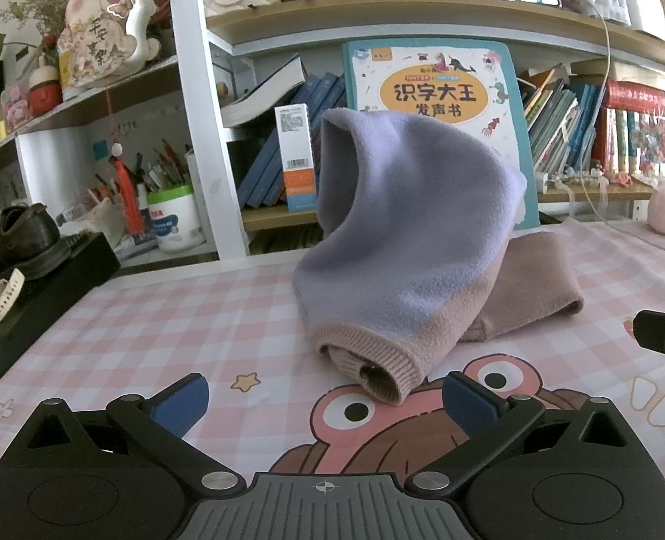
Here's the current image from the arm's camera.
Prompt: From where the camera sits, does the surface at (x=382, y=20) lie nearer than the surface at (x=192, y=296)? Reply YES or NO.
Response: NO

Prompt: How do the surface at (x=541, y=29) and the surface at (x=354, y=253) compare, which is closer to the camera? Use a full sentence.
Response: The nearer to the camera, of the surface at (x=541, y=29) and the surface at (x=354, y=253), is the surface at (x=354, y=253).

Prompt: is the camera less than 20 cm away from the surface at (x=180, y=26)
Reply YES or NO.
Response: NO

